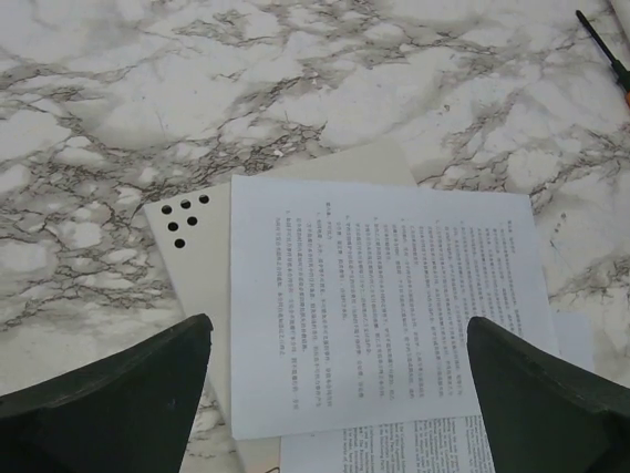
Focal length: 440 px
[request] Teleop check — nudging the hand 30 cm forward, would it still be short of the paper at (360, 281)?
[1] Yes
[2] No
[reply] 2
